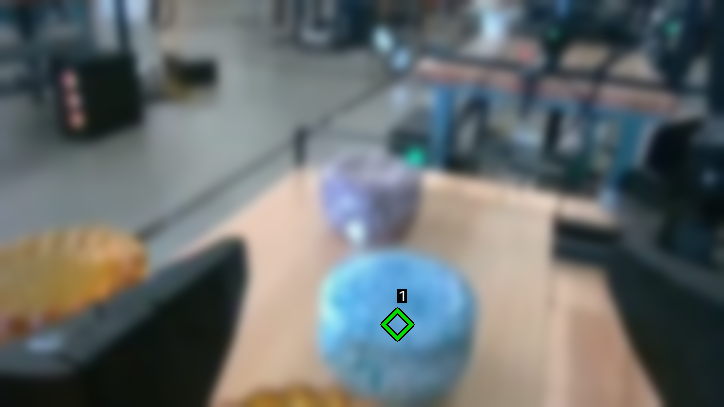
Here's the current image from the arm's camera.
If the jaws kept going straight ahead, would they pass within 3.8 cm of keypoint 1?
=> nope
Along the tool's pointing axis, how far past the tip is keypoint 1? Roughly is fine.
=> approx. 6 cm
